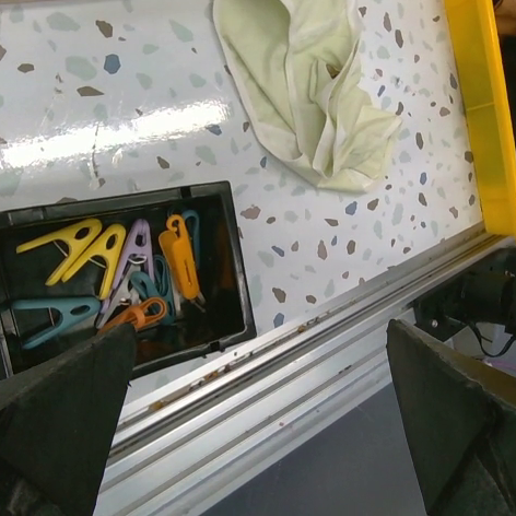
For someone being photographed and looking back at this camera, is the teal clip seen at <163, 276> on their left or right?
Answer: right
If this picture were projected onto a translucent screen, which side would the orange clothespin seen at <175, 243> be on for someone watching from behind it: right or left?
Answer: right
